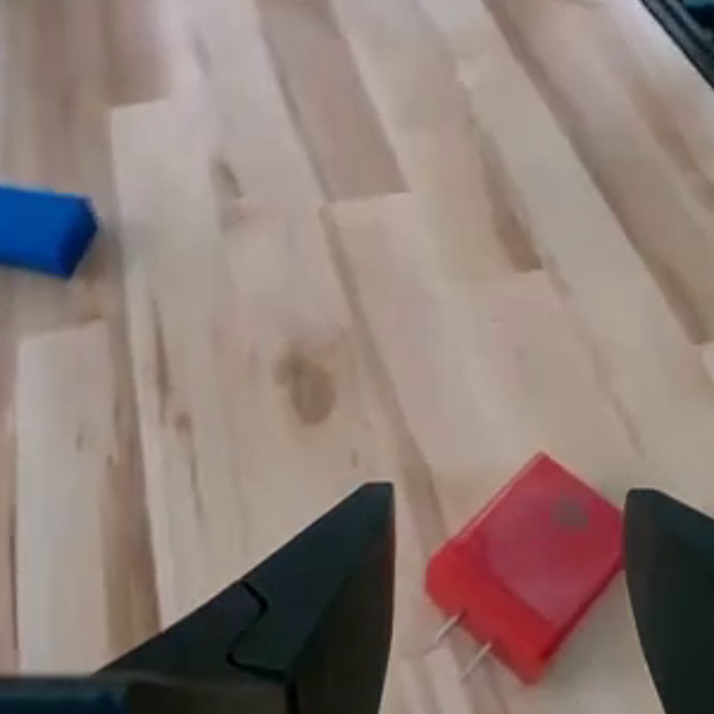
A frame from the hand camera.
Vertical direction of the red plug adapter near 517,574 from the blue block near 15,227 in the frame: down
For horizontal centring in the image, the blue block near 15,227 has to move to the right.
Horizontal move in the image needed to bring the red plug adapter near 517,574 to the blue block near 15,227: left.
